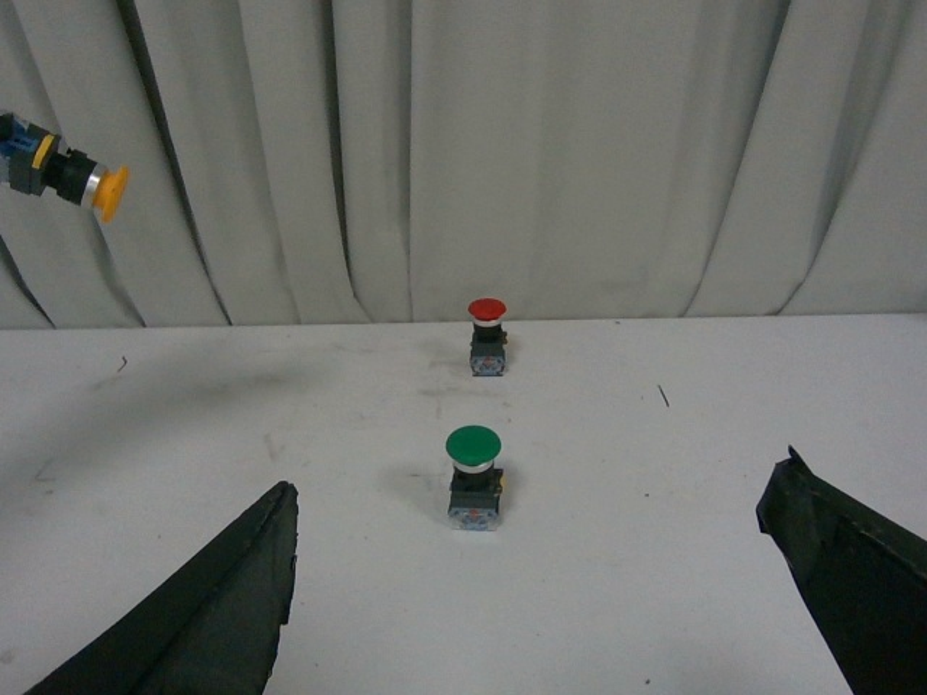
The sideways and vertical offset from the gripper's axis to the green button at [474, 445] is 0.1 in to the left and 7.6 in down.
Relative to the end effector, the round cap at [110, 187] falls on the left.
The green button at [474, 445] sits 12.3 in from the gripper's fingertips.
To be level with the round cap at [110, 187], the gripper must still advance 10.8 in.
